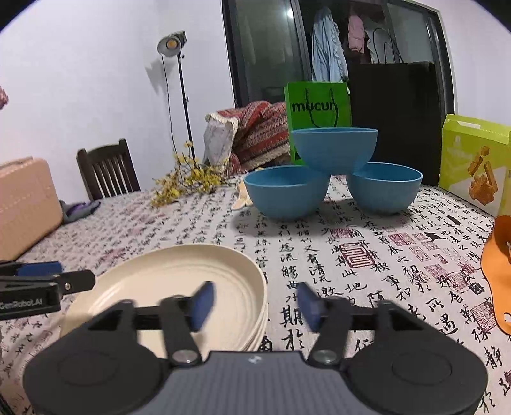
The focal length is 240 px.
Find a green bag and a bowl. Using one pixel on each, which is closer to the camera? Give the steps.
Green bag: pixel (313, 104), depth ~ 55.6 cm
Bowl: pixel (283, 192), depth ~ 33.7 cm
Compare the depths: 33.7 < 55.6
Answer: bowl
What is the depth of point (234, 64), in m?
1.667
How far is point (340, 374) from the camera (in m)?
0.047
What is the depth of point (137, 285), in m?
0.220
